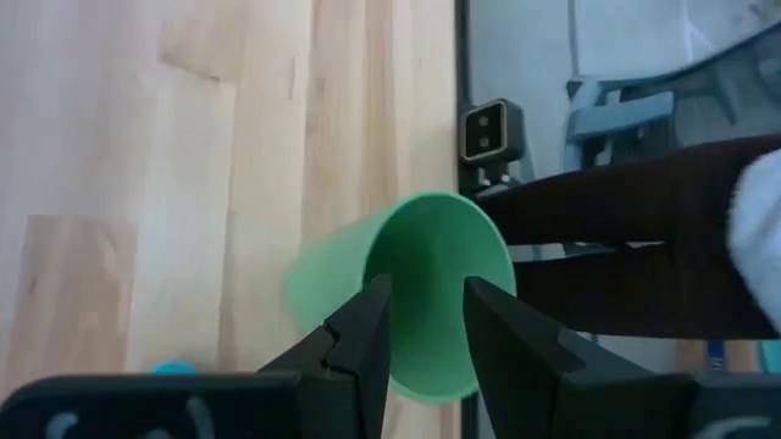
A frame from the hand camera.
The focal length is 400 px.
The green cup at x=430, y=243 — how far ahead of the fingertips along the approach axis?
11.4 centimeters

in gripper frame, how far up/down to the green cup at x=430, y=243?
down by 3.3 centimeters

